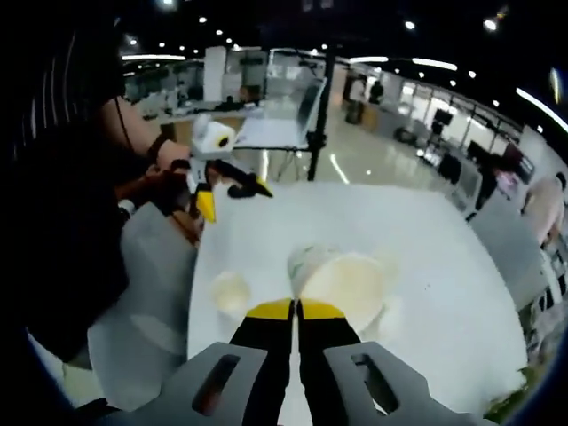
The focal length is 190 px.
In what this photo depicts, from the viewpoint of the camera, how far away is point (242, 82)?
4.789 m

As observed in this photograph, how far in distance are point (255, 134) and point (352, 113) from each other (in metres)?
5.484

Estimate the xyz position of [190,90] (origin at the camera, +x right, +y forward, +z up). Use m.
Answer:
(-3.159, 4.169, 3.860)

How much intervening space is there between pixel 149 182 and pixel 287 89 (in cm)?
578.6

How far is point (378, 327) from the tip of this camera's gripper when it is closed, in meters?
0.239

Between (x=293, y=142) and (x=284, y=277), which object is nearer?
(x=284, y=277)

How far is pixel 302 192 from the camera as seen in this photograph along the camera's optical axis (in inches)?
26.21

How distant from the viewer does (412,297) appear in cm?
38.8

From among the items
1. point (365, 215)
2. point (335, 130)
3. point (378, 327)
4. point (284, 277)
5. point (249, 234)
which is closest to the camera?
point (378, 327)

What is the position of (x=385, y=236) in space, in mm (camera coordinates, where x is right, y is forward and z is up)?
(293, 549, -65)

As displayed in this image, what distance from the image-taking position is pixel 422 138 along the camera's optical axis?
4255 mm

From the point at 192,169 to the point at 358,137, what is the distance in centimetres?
476.9

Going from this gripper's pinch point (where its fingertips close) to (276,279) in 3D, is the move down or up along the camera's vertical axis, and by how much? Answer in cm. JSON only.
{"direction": "down", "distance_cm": 8.6}

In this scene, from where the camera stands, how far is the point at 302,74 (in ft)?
15.375

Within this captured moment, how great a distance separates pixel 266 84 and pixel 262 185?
6.167m

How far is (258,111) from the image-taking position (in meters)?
1.700

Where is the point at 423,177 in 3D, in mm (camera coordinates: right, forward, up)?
(2679, 3157, 785)

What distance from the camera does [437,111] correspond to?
9.757 feet

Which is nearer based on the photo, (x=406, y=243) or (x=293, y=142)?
(x=406, y=243)

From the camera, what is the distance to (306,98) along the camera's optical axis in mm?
668

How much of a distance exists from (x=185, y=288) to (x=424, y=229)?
803 millimetres

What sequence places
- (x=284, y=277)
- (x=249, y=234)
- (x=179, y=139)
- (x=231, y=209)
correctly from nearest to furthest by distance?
(x=284, y=277) < (x=249, y=234) < (x=231, y=209) < (x=179, y=139)

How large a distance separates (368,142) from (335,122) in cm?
148.0

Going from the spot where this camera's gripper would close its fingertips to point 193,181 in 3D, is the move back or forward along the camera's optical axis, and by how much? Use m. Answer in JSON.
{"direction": "forward", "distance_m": 0.157}

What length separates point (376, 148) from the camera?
384.7 cm

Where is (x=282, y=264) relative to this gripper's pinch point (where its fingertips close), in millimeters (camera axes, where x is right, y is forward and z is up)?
(-37, 309, -58)

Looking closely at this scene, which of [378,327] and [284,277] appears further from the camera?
[284,277]
